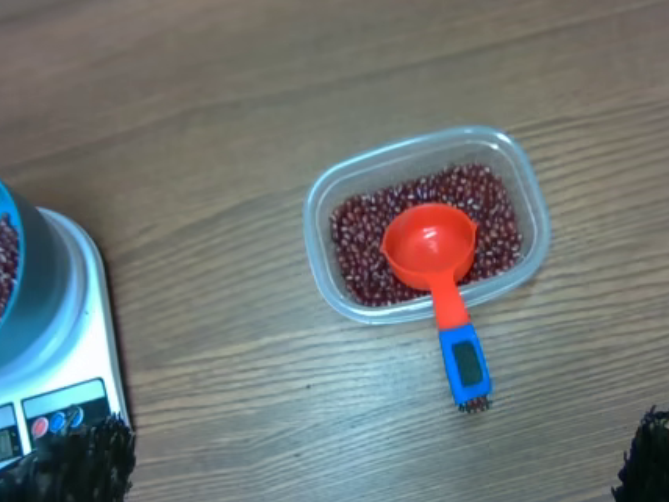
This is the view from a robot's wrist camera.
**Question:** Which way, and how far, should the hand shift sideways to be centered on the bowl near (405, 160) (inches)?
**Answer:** Right: 0.5 inches.

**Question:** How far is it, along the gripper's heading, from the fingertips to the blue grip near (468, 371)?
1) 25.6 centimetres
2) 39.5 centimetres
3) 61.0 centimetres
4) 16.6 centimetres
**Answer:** 4

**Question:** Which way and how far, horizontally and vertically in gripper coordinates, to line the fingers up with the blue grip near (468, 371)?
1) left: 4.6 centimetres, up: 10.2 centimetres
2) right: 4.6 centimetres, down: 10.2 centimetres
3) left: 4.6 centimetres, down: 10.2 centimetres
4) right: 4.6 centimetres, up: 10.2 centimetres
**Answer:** 2

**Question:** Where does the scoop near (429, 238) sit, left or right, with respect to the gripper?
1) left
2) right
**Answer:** 2

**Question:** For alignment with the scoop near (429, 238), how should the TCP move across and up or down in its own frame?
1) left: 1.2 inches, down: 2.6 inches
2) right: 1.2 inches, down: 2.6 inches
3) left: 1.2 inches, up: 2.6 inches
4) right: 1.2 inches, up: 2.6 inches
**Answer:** 2

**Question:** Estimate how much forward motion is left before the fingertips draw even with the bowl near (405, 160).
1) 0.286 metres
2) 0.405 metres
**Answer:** 1

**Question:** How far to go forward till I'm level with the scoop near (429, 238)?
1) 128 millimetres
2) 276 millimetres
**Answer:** 2

